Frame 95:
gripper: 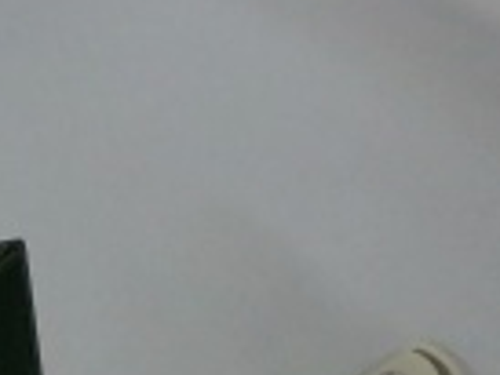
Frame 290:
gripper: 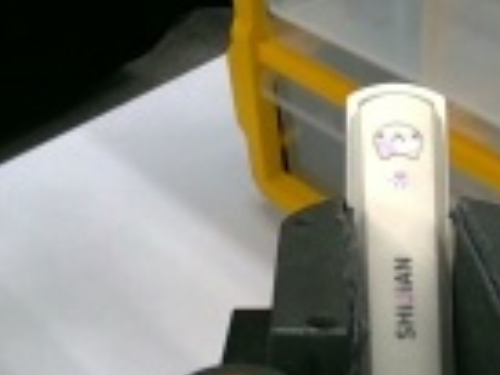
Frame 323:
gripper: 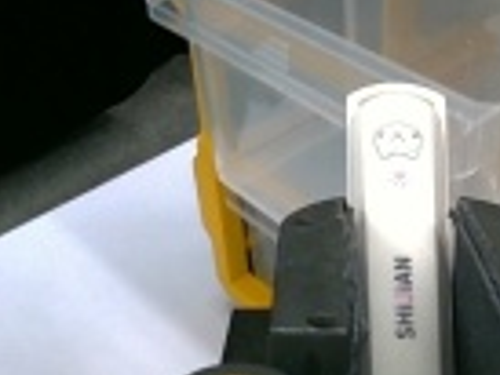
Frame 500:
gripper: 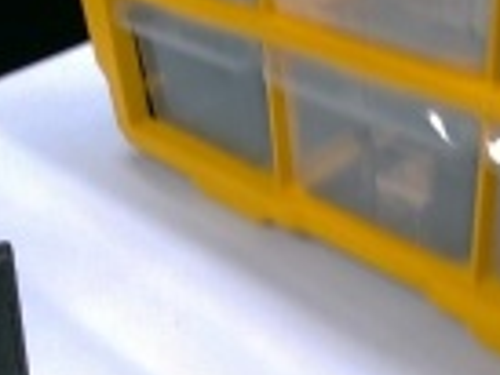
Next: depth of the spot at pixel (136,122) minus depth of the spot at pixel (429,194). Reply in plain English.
Around 149 millimeters, I think.
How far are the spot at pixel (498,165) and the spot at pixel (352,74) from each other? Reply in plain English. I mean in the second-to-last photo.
roughly 38 millimeters
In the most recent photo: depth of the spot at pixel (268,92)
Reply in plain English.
Somewhere near 388 millimeters.
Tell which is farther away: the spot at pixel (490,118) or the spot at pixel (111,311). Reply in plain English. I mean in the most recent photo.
The spot at pixel (111,311) lies farther out.
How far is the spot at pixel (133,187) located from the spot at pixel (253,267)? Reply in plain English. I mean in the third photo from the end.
My estimate is 122 millimeters.
